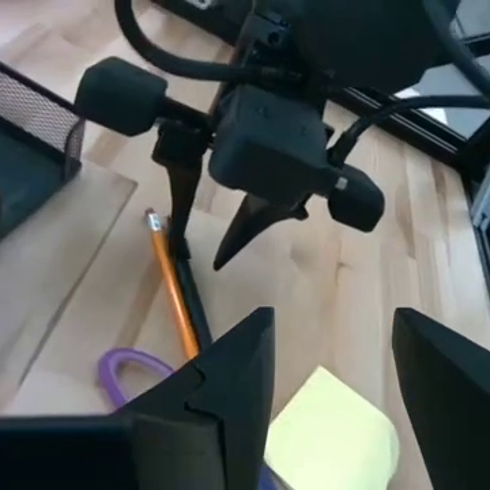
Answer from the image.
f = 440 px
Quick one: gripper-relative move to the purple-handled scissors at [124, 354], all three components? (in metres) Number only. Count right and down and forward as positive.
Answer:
-0.110, +0.087, +0.120
